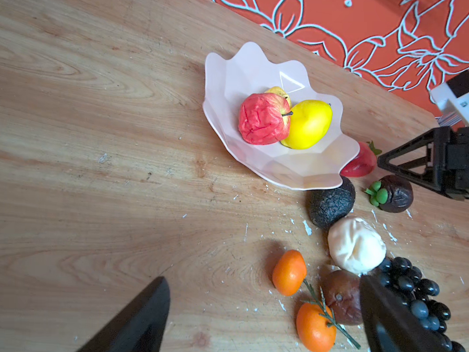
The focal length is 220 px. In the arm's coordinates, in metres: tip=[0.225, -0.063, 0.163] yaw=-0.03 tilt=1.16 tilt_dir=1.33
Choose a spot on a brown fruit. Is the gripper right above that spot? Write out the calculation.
Brown fruit: pixel (341, 295)
Where the gripper would land: (190, 314)
Gap right in the image ≈ 0.150 m
Gap up in the image ≈ 0.016 m
Image right, in the arm's axes = (cos(yaw), sin(yaw)) = (cos(-0.03), sin(-0.03)) = (1.000, -0.030)
Image up, in the arm's axes = (-sin(yaw), cos(yaw)) = (0.030, 1.000)
Move = gap right · image right + gap up · image up = 0.150 · (1.000, -0.030) + 0.016 · (0.030, 1.000) = (0.150, 0.011) m
New position = tip + move = (0.225, -0.063) + (0.150, 0.011) = (0.375, -0.052) m
Distance to move = √(0.150² + 0.011²) = 0.150 m
Lined up (within 0.02 m)? 0.150 ≥ 0.02, so no
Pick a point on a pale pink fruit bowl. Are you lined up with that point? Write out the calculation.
Pale pink fruit bowl: pixel (250, 68)
Where the gripper would land: (190, 314)
Gap right in the image ≈ 0.030 m
Gap up in the image ≈ 0.321 m
Image right, in the arm's axes = (cos(yaw), sin(yaw)) = (cos(-0.03), sin(-0.03)) = (1.000, -0.030)
Image up, in the arm's axes = (-sin(yaw), cos(yaw)) = (0.030, 1.000)
Move = gap right · image right + gap up · image up = 0.030 · (1.000, -0.030) + 0.321 · (0.030, 1.000) = (0.040, 0.320) m
New position = tip + move = (0.225, -0.063) + (0.040, 0.320) = (0.265, 0.257) m
Distance to move = √(0.040² + 0.320²) = 0.322 m
Lined up (within 0.02 m)? 0.322 ≥ 0.02, so no
